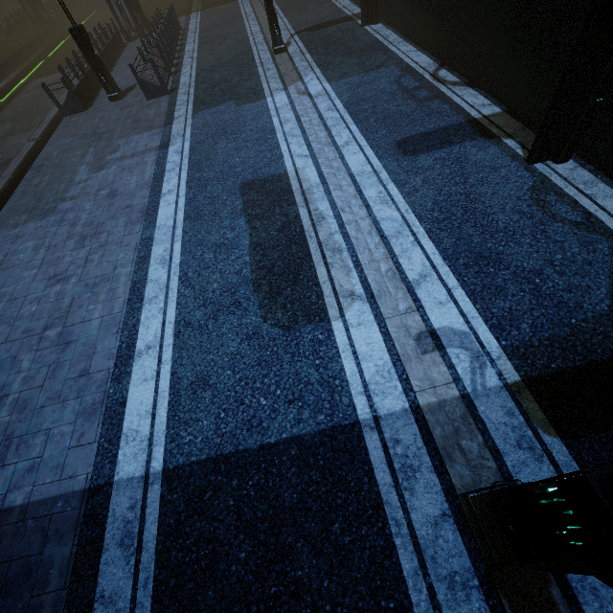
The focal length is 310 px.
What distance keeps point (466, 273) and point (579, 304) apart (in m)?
1.58

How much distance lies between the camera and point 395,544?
3363 mm

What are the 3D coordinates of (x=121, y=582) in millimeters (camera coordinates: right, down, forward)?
(-2172, 3238, 3592)

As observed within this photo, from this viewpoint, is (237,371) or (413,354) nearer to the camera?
(413,354)

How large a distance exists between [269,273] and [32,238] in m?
7.16

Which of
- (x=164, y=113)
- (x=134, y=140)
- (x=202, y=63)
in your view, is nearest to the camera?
(x=134, y=140)

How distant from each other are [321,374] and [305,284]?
179 centimetres

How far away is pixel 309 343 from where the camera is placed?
4980 millimetres

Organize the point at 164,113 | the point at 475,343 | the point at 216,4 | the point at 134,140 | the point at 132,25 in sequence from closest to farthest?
the point at 475,343 → the point at 134,140 → the point at 164,113 → the point at 132,25 → the point at 216,4

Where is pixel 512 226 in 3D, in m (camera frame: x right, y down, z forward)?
(3.80, -1.47, 5.64)

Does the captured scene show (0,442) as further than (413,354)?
Yes

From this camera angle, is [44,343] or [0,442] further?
[44,343]

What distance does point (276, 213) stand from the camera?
7086 millimetres

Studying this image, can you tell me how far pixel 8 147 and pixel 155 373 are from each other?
1930cm

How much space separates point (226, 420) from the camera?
4.48m

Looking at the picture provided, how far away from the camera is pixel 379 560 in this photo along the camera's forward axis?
10.9 feet

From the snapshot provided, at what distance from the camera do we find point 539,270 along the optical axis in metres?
5.02

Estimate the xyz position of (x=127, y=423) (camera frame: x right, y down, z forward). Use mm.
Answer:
(-2752, 1808, 4723)

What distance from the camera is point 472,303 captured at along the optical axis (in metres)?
4.89

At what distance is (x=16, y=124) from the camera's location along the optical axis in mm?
17906

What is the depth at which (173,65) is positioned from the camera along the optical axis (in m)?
15.0

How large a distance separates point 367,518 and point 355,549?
32 cm

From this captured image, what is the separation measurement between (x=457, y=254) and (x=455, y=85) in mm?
6885
